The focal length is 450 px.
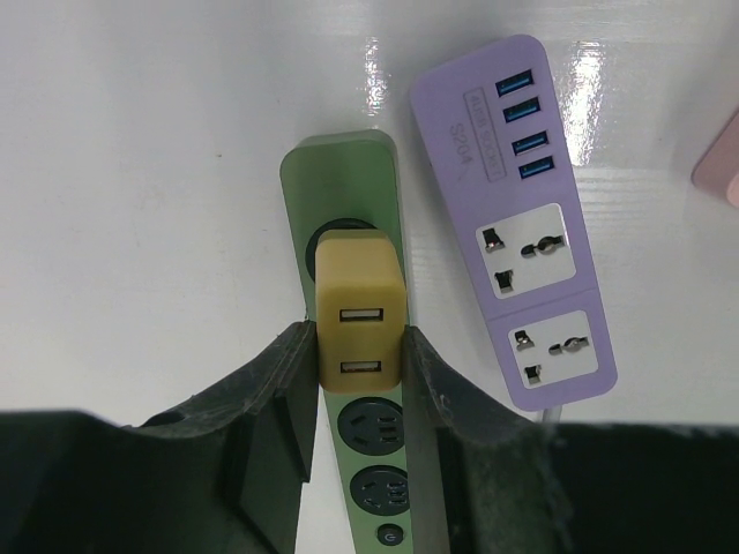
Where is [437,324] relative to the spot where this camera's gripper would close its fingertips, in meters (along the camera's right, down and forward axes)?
(0.036, 0.006, 0.081)

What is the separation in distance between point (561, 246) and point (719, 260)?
9.0 centimetres

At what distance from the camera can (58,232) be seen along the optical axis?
223 mm

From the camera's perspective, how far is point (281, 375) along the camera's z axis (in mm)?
95

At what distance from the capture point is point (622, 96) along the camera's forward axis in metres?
0.181

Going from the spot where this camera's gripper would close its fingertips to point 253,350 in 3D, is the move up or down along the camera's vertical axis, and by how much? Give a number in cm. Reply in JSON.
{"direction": "down", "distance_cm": 2.1}

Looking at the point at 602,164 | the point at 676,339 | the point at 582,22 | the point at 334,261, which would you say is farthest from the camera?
the point at 676,339

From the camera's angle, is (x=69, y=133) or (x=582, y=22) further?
(x=69, y=133)

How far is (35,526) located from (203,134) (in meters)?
0.194

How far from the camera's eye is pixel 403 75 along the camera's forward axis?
183 millimetres

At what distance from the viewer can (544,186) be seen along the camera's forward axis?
0.169 m

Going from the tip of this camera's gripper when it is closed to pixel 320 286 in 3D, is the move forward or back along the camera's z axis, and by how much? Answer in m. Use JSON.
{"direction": "back", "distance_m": 0.024}

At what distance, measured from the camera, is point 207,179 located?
0.206 m

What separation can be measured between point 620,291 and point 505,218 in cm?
8.5

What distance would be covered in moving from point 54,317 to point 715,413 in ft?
1.197

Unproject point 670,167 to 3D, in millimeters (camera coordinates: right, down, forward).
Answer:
(127, -49, 191)

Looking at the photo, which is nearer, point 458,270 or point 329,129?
point 329,129

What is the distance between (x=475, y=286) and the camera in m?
0.188

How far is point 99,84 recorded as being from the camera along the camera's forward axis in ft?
0.629

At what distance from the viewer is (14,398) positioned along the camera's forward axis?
0.272 metres

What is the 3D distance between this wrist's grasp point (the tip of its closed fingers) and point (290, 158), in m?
0.072

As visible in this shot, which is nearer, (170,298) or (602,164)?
(602,164)

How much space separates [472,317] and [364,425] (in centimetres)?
16.8

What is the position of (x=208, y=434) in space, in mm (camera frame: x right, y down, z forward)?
(-12, 11, 32)

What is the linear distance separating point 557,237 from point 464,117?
0.060m

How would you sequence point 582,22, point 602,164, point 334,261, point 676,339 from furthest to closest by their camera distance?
point 676,339, point 602,164, point 582,22, point 334,261

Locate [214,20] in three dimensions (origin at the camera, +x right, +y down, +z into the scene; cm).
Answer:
(-6.4, -10.4, 17.9)
